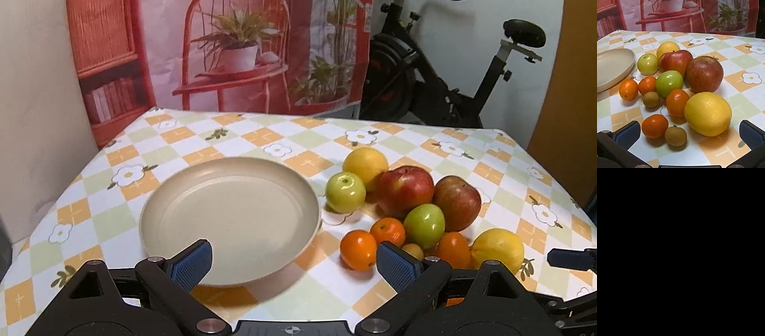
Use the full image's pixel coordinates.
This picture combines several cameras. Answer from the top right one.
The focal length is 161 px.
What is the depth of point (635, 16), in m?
0.87
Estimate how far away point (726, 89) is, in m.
0.28
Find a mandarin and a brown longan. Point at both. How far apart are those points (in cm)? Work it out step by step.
Mandarin: at (655, 125), depth ~ 19.6 cm
Brown longan: at (675, 136), depth ~ 18.8 cm
Gap across the image ~ 2.9 cm
Depth gap = 19.6 - 18.8 = 0.8 cm
Straight-line distance = sqrt(gap across the image**2 + depth gap**2) = sqrt(2.9**2 + 0.8**2) = 3.0 cm
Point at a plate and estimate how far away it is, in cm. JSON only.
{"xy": [600, 72], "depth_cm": 37.2}
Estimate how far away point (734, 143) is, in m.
0.19
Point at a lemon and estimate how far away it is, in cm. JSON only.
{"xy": [708, 113], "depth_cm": 18.2}
